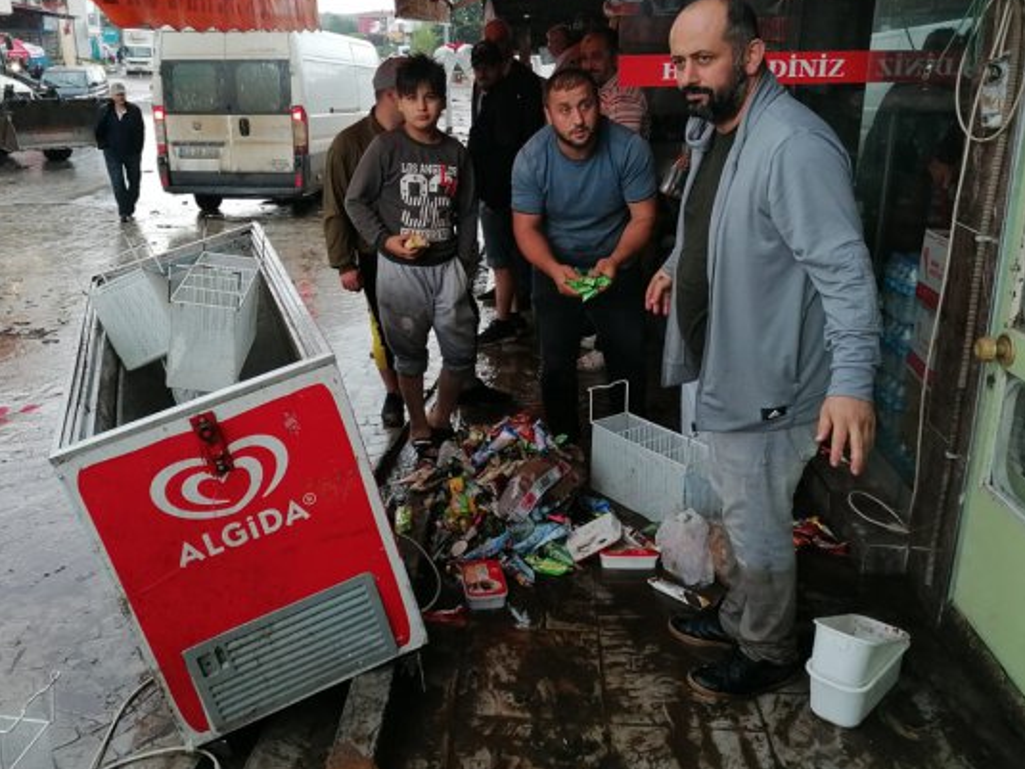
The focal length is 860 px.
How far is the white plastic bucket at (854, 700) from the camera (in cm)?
257.8
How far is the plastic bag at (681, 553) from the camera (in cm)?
333.2
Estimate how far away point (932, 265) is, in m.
3.117
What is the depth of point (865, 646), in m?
2.521
